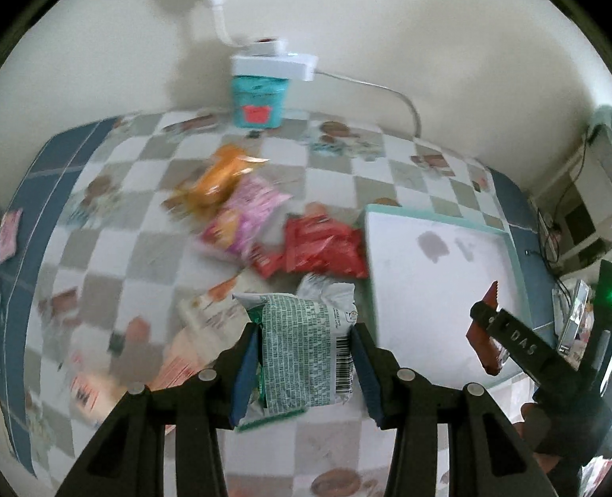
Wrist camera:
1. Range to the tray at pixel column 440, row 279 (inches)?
11.0 inches
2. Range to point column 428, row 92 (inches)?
13.2 inches
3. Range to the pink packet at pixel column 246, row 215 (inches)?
9.2 inches
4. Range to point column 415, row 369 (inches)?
8.8 inches
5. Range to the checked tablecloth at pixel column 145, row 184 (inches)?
10.8 inches
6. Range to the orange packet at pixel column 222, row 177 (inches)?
10.0 inches
